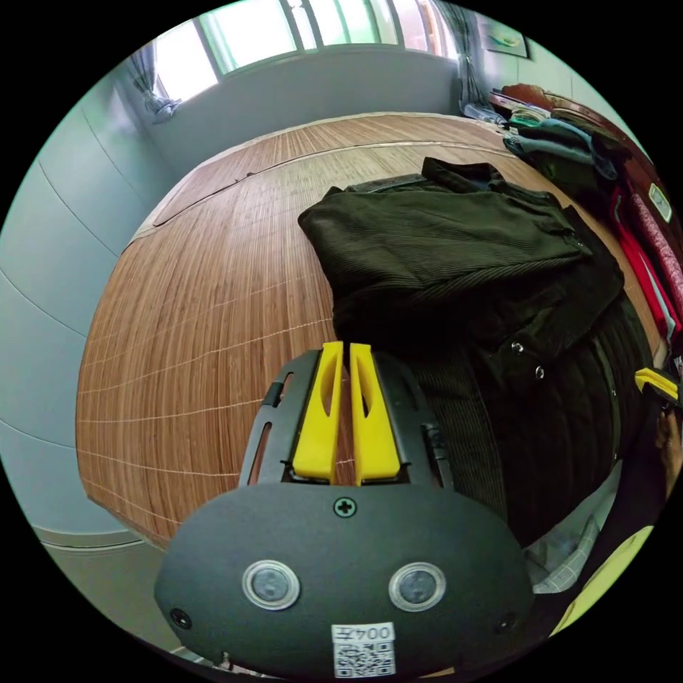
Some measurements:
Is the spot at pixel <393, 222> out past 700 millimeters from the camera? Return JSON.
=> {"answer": false}
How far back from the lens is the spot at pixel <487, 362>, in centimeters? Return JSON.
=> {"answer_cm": 20.1}
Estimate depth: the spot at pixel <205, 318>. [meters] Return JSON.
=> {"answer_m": 0.324}
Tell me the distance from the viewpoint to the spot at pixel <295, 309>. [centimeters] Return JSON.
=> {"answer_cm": 30.0}
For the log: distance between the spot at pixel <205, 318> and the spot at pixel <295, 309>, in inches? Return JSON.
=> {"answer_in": 7.1}
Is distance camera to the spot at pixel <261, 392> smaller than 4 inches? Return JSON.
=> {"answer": false}
